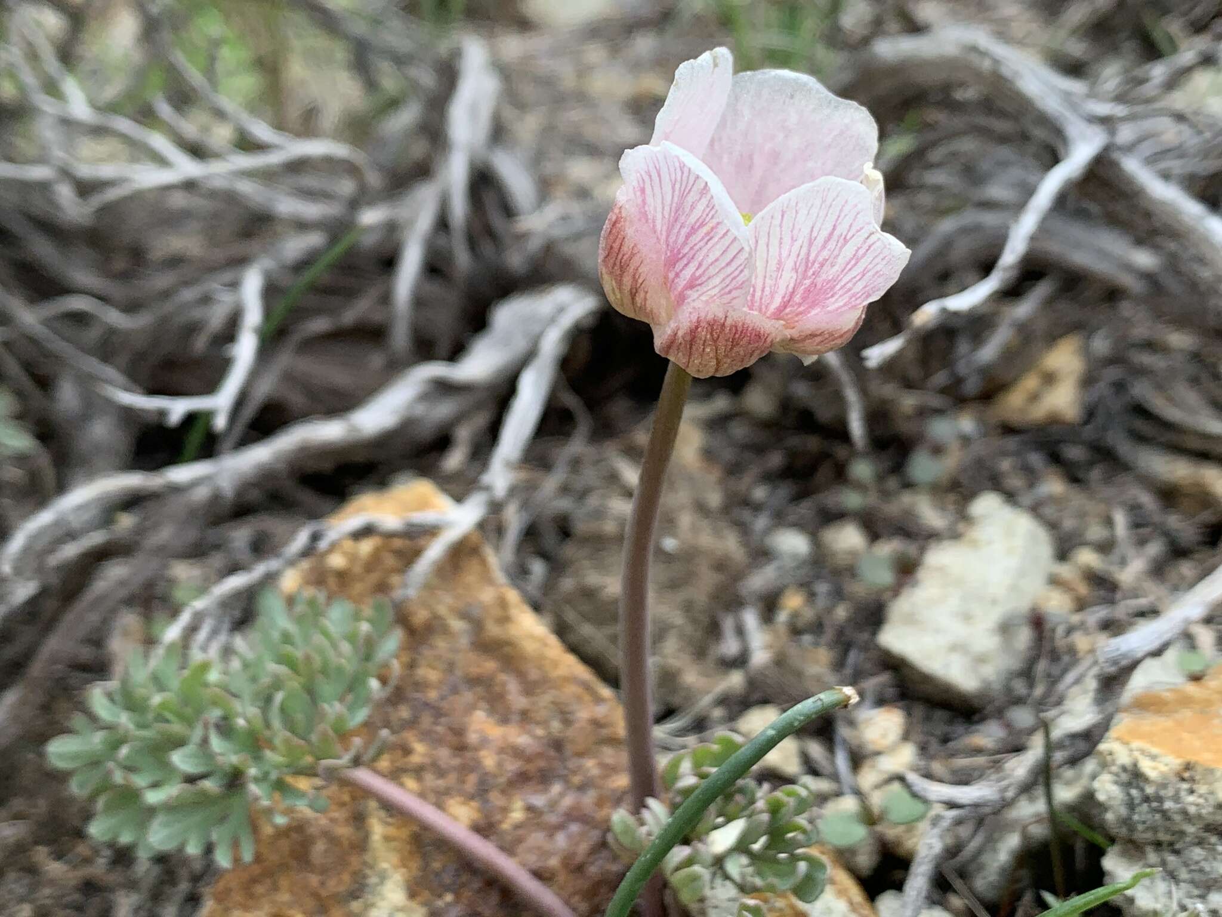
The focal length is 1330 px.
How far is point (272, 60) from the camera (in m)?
0.30
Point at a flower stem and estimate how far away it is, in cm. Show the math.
Location: (638, 587)
Edge pixels: (634, 807), (671, 363)
Apparent span = √((671 − 634)² + (807 − 363)²) = 446 px
Real span ≈ 5.0 cm
Depth = focal length × real span / apparent span = 1330 × 5.0 / 446 = 14.9 cm
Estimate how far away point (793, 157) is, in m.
0.15
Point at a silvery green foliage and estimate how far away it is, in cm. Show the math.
Location: (230, 728)
Edge pixels: (95, 803), (398, 632)
Apparent span = √((398 − 95)² + (803 − 632)²) = 348 px
Real span ≈ 4.4 cm
Depth = focal length × real span / apparent span = 1330 × 4.4 / 348 = 16.8 cm
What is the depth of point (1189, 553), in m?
0.21
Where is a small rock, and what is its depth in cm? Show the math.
Location: (971, 605)
Edge pixels: (924, 694), (1022, 510)
Apparent span = √((1022 − 924)² + (694 − 510)²) = 208 px
Real span ≈ 3.2 cm
Depth = focal length × real span / apparent span = 1330 × 3.2 / 208 = 20.5 cm
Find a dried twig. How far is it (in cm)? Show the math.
Location: (505, 440)
Edge pixels: (404, 599), (588, 294)
Apparent span = √((588 − 404)² + (599 − 294)²) = 356 px
Real span ≈ 5.7 cm
Depth = focal length × real span / apparent span = 1330 × 5.7 / 356 = 21.3 cm
